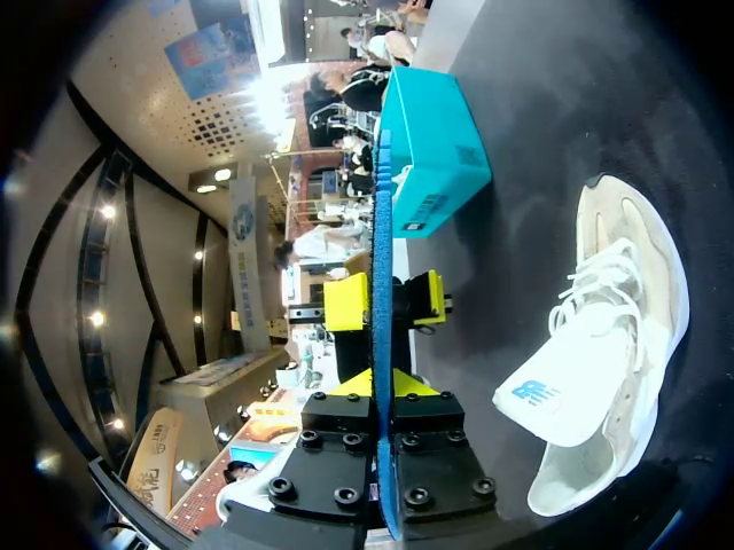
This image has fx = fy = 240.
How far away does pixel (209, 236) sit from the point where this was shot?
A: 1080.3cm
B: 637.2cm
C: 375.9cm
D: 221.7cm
B: 637.2cm
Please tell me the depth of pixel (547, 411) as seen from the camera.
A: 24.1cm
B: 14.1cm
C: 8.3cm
C: 8.3cm
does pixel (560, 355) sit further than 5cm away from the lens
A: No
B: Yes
B: Yes
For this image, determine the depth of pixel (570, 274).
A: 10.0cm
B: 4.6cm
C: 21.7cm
C: 21.7cm
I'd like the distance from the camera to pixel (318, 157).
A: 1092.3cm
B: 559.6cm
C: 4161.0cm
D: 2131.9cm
B: 559.6cm
